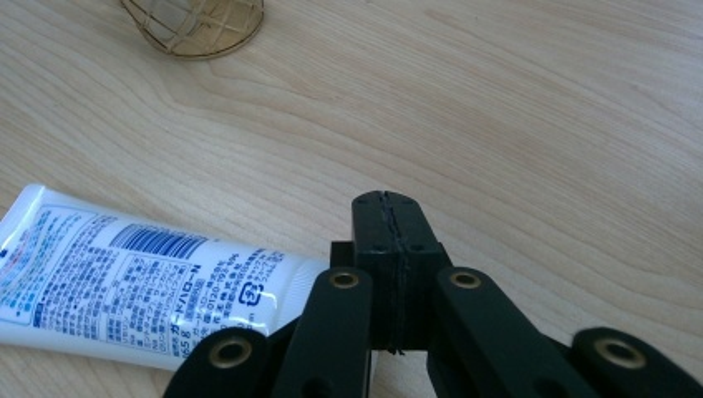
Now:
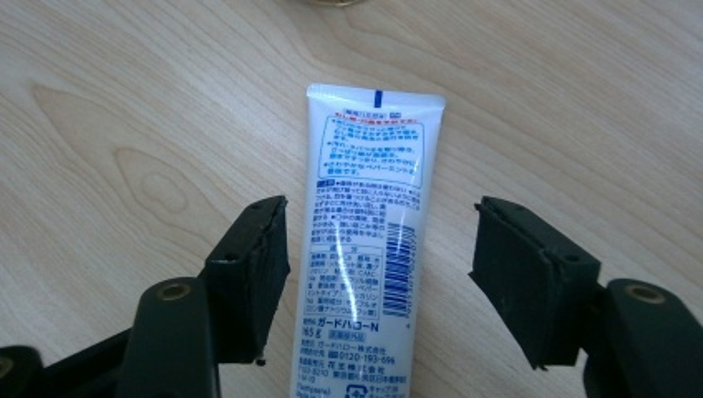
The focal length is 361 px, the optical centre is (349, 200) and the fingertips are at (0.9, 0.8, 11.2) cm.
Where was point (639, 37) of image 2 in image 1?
[478, 63]
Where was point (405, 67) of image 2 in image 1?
[261, 102]
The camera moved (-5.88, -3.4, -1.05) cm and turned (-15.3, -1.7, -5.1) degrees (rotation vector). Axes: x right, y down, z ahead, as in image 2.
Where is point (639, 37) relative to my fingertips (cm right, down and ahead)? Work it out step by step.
Match in image 1: (478, 63)
Lens distortion: small
Without the rotation = (478, 63) rotated by (15.3, 1.7, 5.1) degrees = (529, -50)
Disparity in x = 529 - 639 = -110 px
Pixels from centre = 529 - 349 = 180 px
Depth = (focal length * move right - pixels from centre * move ahead) / disparity = (361 * (-5.88) - 180 * (-1.05)) / (-110) = (-2122.68 - (-189)) / (-110) = -1933.68 / (-110) = 17.6 cm
Right of the camera: about 14.3 cm
Down from the camera: about -8.0 cm
Offset = (right, down, depth) - fingertips = (14.3, -8.0, 17.6) - (0.9, 0.8, 11.2) = (13.4, -8.8, 6.4) cm
Is that point where the fingertips would close? no
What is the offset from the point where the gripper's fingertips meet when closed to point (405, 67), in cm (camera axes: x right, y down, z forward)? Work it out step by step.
Match in image 1: (261, 102)
Lens distortion: small
Without the rotation = (261, 102) rotated by (15.3, 1.7, 5.1) degrees = (277, -20)
Disparity in x = 277 - 405 = -128 px
Pixels from centre = 277 - 349 = -72 px
Depth = (focal length * move right - pixels from centre * move ahead) / disparity = (361 * (-5.88) - (-72) * (-1.05)) / (-128) = (-2122.68 - 75.6) / (-128) = -2198.28 / (-128) = 17.2 cm
Right of the camera = (x - centre x) * depth / focal length = (405 - 349) * 17.2 / 361 = 2.7 cm
Down from the camera = (y - centre y) * depth / focal length = (67 - 200) * 17.2 / 361 = -6.3 cm
Offset = (right, down, depth) - fingertips = (2.7, -6.3, 17.2) - (0.9, 0.8, 11.2) = (1.8, -7.1, 6.0) cm
Is that point where the fingertips would close? no
